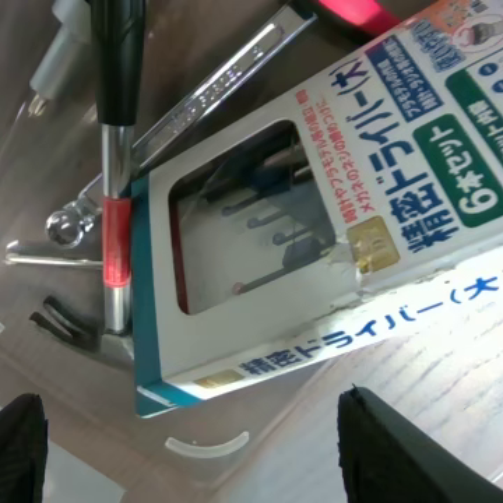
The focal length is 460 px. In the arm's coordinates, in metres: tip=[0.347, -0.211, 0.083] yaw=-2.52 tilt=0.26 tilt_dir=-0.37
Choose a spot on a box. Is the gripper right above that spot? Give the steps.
Box: at (432, 182)
Going straight down, the gripper lands at: (216, 371)
Gap right in the image ≈ 0.046 m
Gap up in the image ≈ 0.047 m
Image right, in the arm's axes = (cos(yaw), sin(yaw)) = (cos(-2.52), sin(-2.52)) = (-0.813, -0.582)
Image up, in the arm's axes = (-sin(yaw), cos(yaw)) = (0.582, -0.813)
Move = gap right * image right + gap up * image up = 0.046 * (-0.813, -0.582) + 0.047 * (0.582, -0.813) = (-0.010, -0.065) m
Goal = tip + move = (0.347, -0.211) + (-0.010, -0.065) = (0.337, -0.276) m
Distance to move = sqrt((-0.010)^2 + (-0.065)^2) = 0.066 m
Lined up (within 0.02 m)? 0.066 >= 0.02, so no
